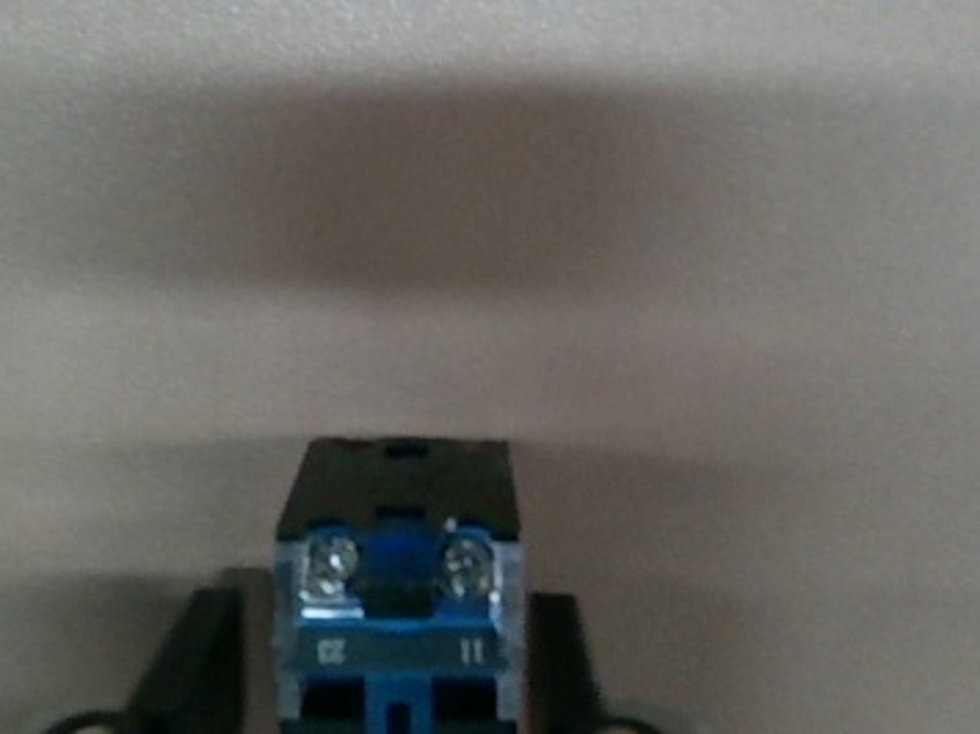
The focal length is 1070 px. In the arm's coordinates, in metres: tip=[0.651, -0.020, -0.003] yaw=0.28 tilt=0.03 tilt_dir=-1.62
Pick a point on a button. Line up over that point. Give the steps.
Button: pixel (398, 638)
Going straight down, the gripper lands at: (389, 657)
Gap right in the image: about 0.003 m
Gap up in the image: about 0.023 m
Image right, in the arm's axes = (cos(yaw), sin(yaw)) = (cos(0.28), sin(0.28)) = (0.961, 0.276)
Image up, in the arm's axes = (-sin(yaw), cos(yaw)) = (-0.276, 0.961)
Move = gap right * image right + gap up * image up = 0.003 * (0.961, 0.276) + 0.023 * (-0.276, 0.961) = (-0.003, 0.023) m
New position = tip + move = (0.651, -0.020) + (-0.003, 0.023) = (0.648, 0.003) m
Length of the move = sqrt((-0.003)^2 + 0.023^2) = 0.023 m
Lined up to begin with (within 0.02 m)? 0.023 >= 0.02, so no
